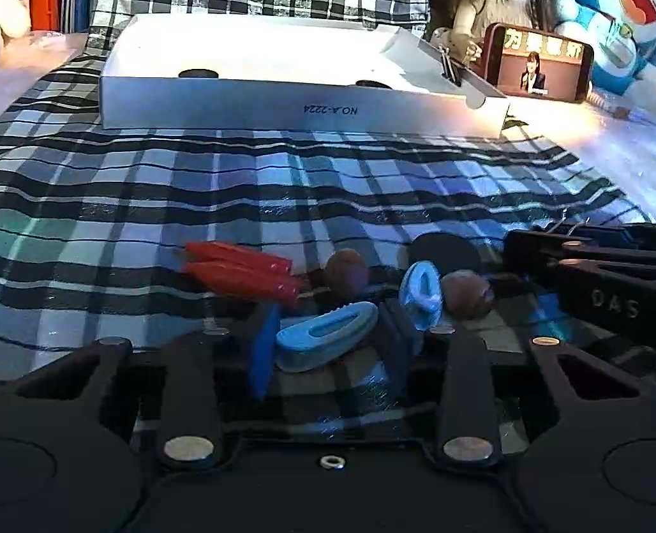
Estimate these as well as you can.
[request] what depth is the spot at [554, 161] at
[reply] About 339 mm.
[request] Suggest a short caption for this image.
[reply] Gripper facing small colourful objects
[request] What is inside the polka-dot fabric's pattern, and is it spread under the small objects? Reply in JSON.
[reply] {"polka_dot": false, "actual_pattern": "checked", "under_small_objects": true}
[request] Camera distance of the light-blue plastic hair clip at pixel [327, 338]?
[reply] About 159 mm from the camera.
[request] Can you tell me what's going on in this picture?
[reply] Black gripper jaws reach over a surface with a few small red, blue and brown objects on it, while a white box and a lit phone sit further back.
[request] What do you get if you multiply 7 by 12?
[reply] 84
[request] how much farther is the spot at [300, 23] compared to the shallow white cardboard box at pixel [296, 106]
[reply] I'd say 172 mm.
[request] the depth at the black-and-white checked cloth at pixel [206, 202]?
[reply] It's 230 mm away.
